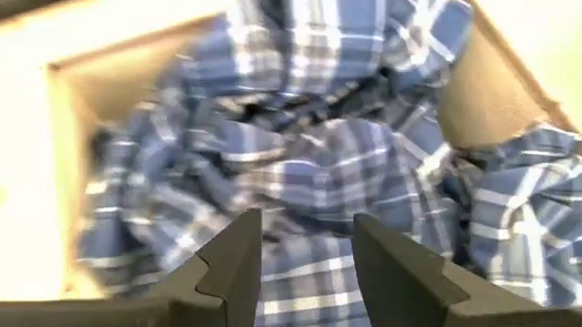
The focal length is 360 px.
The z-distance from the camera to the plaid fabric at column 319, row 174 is 8 inches.
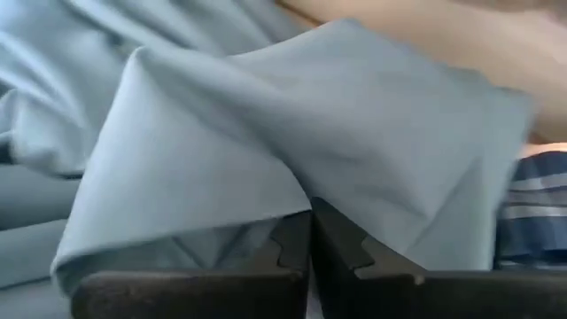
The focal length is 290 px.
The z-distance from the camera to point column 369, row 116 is 4 inches.
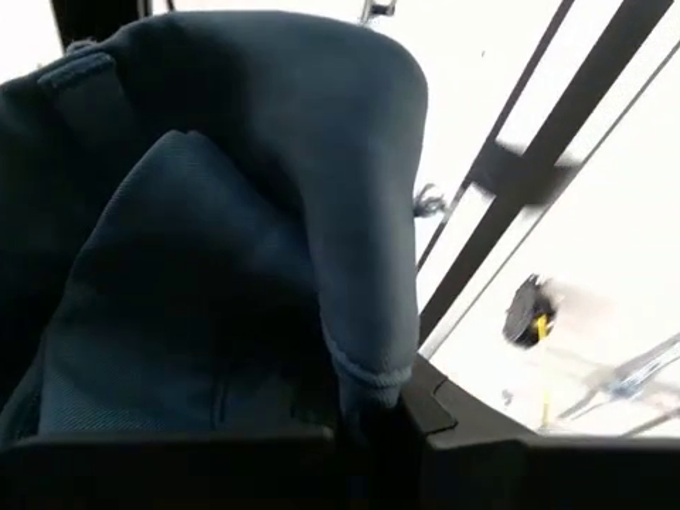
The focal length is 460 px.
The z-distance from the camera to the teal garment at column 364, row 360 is 3 inches.
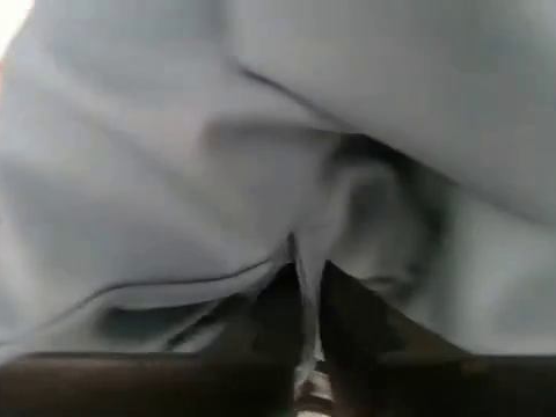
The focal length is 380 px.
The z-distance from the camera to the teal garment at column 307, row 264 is 4 inches.
